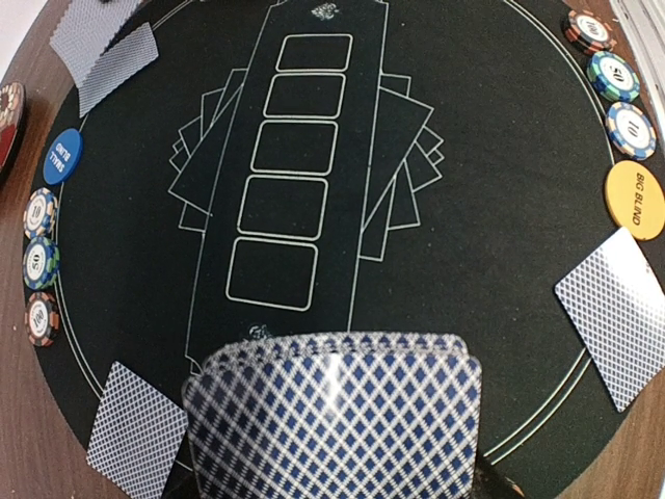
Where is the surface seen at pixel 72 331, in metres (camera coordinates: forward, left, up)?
(0.187, 0.184, -0.048)

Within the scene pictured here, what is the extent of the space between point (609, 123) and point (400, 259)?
0.16 meters

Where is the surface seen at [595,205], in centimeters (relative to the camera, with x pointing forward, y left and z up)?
(15.9, -14.2, 3.1)

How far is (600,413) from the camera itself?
141mm

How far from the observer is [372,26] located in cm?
19.5

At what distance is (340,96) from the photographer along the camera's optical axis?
188mm

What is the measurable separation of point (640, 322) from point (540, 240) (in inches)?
3.12

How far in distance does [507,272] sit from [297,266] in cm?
10.5

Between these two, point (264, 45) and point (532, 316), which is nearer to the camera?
point (532, 316)

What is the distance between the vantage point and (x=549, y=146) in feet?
0.55

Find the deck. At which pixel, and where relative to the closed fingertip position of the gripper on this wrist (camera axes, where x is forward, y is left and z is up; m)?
(333, 416), offset (-0.031, 0.003, 0.023)

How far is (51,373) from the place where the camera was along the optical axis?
0.18 m

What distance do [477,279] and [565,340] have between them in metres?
0.06

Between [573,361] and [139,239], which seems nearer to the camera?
[573,361]

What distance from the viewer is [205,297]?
0.18 meters

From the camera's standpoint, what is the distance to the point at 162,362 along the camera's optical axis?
0.17 meters

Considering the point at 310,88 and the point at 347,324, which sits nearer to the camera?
the point at 347,324

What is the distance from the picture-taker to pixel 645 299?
14.4 centimetres
